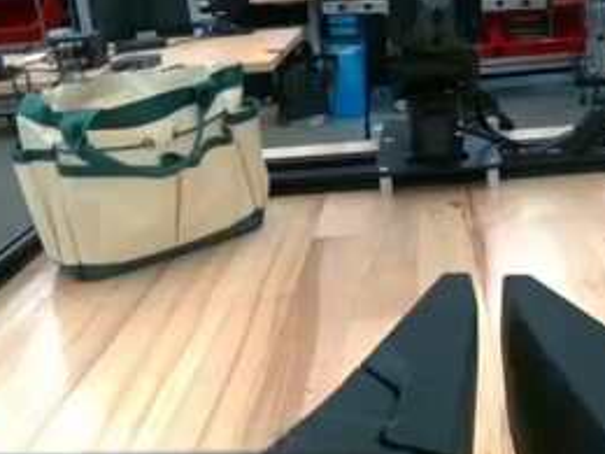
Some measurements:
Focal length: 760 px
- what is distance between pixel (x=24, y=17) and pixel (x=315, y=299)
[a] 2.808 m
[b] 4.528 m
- b
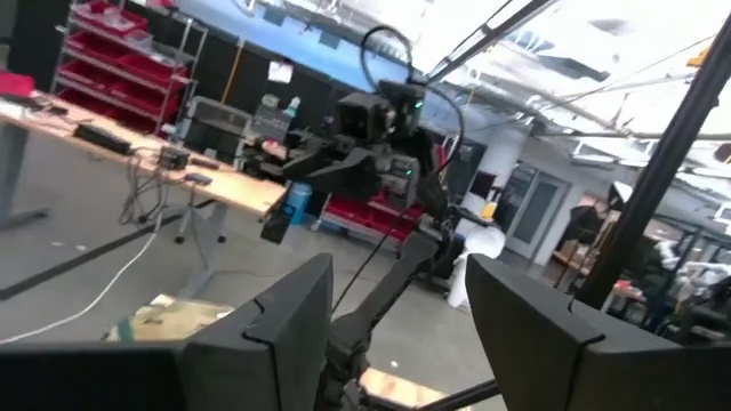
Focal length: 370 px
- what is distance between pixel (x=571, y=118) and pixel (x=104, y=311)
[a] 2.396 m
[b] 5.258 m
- b
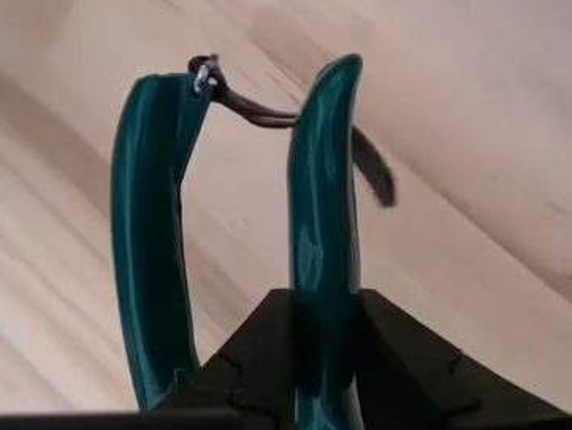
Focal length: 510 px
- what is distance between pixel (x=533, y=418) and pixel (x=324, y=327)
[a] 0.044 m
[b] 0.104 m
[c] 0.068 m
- a
